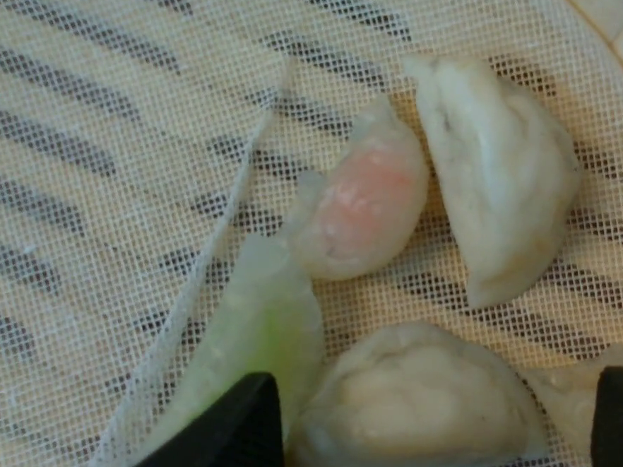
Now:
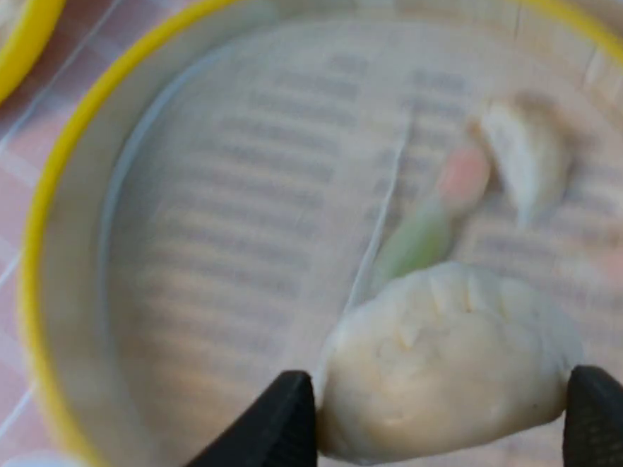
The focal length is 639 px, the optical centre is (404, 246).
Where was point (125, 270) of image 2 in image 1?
out of view
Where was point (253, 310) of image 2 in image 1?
out of view
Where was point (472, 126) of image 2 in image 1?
[402, 102]
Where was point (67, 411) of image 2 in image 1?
out of view
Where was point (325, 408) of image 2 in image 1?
on the gripper
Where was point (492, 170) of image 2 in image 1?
[429, 196]
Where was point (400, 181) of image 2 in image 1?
[248, 196]
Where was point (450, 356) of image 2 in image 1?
moved
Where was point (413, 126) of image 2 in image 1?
[284, 91]
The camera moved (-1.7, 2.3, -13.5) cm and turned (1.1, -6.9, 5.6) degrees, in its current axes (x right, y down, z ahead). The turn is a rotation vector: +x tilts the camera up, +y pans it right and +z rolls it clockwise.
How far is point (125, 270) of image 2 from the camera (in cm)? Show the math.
Same point in image 1: out of view, so can't triangulate
Depth ≈ 28.2 cm
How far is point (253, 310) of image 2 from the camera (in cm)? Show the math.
Same point in image 1: out of view, so can't triangulate
Depth ≈ 28.0 cm
